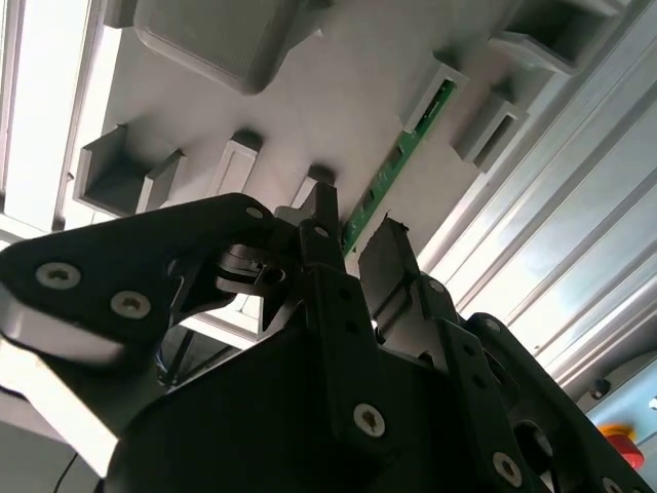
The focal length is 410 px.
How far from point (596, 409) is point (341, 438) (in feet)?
1.06

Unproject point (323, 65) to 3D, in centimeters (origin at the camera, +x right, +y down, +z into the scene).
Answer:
(-0.2, -9.3, 21.1)

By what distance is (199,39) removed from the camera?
0.268ft

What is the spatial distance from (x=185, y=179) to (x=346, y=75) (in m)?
0.11

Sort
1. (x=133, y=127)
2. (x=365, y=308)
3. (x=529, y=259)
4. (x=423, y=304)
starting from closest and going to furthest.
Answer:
(x=365, y=308)
(x=423, y=304)
(x=133, y=127)
(x=529, y=259)

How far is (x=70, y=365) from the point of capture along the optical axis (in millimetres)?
66

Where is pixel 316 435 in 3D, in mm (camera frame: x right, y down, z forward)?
(-2, 31, 66)

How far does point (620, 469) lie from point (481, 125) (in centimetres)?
16.4

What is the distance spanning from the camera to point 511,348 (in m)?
0.11

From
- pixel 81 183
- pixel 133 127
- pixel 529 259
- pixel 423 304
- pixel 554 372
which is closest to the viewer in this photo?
pixel 423 304

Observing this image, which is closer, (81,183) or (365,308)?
(365,308)

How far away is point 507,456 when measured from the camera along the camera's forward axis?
0.231ft

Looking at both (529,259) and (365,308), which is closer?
(365,308)

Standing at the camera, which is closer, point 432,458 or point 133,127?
point 432,458

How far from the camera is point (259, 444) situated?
0.06 meters

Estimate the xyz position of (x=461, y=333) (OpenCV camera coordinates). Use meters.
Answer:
(0.033, 0.022, 0.101)

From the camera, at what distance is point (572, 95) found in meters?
0.22

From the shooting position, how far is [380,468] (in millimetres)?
62

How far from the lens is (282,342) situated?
0.267 feet

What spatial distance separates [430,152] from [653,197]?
14.3 cm

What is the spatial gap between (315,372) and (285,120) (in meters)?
0.18

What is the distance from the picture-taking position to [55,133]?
0.804 feet
